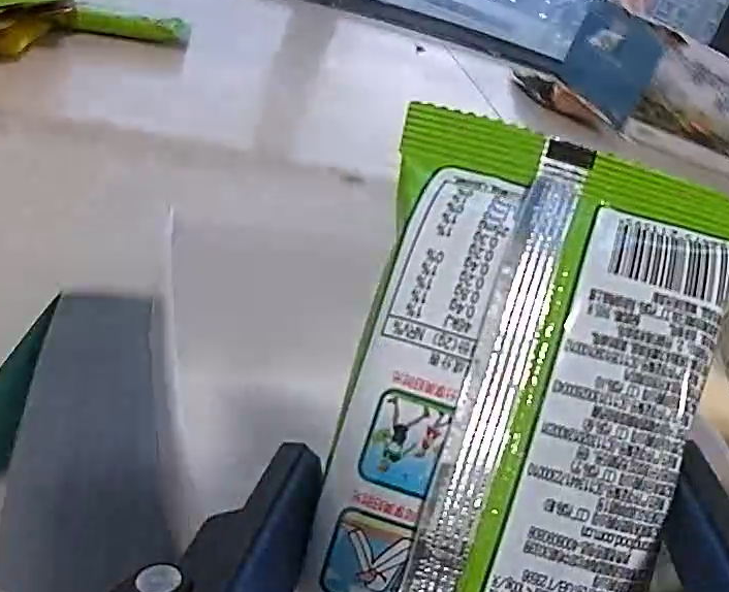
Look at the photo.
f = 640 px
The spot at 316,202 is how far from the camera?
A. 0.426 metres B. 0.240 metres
A.

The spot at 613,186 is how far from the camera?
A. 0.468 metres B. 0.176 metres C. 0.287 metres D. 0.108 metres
D.

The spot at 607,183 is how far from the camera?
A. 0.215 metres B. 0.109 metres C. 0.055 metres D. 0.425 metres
B.

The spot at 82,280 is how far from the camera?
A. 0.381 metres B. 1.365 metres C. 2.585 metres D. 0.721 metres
A.

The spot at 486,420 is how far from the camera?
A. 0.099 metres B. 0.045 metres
A.

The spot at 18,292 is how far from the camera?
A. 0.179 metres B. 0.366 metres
B.

